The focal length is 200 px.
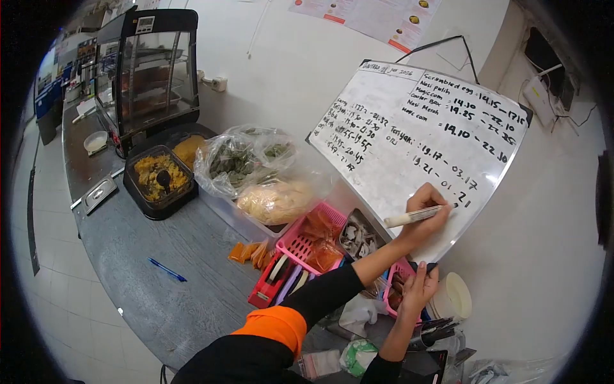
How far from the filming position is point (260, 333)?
0.646ft

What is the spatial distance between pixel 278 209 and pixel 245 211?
10.2 centimetres

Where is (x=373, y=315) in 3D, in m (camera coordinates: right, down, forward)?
(0.176, 0.325, 0.464)

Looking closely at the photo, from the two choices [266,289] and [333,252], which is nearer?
[266,289]

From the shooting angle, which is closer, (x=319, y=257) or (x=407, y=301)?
(x=407, y=301)

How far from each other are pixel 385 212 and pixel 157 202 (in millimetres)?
690

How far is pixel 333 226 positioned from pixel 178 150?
0.700m

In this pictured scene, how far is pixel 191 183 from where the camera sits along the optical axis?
2.033ft

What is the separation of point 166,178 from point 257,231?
403 millimetres

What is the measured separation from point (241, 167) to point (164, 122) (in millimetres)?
555

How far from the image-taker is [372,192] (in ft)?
1.361

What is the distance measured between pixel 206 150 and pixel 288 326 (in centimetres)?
52.0

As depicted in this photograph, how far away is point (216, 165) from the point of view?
0.563 metres

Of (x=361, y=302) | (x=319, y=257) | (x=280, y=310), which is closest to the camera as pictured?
(x=280, y=310)

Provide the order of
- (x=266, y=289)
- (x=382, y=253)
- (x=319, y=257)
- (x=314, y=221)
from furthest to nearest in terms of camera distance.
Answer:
(x=314, y=221), (x=319, y=257), (x=266, y=289), (x=382, y=253)

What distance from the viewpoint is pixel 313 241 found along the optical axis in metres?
0.670

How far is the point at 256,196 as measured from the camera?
511mm

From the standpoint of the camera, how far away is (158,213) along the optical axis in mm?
516

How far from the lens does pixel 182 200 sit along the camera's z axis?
591 millimetres

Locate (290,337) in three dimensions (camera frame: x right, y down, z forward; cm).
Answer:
(-2.6, 17.9, 20.9)

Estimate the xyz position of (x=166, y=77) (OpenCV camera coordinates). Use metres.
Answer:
(-0.632, -0.534, 0.552)

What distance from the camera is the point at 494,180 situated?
0.716 ft
